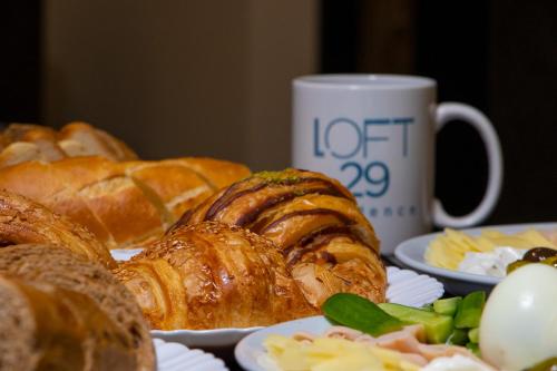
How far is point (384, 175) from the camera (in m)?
0.879
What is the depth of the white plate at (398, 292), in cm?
69.2
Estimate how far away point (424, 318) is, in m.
0.620
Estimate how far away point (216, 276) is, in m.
0.651
